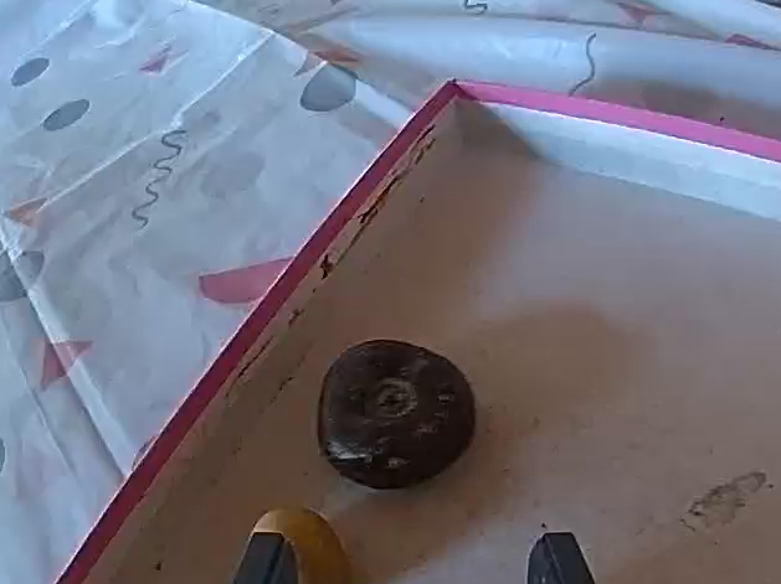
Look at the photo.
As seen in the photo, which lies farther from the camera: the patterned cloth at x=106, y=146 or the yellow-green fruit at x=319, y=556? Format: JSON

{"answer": "patterned cloth"}

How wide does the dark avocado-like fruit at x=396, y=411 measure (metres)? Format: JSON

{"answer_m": 0.044}

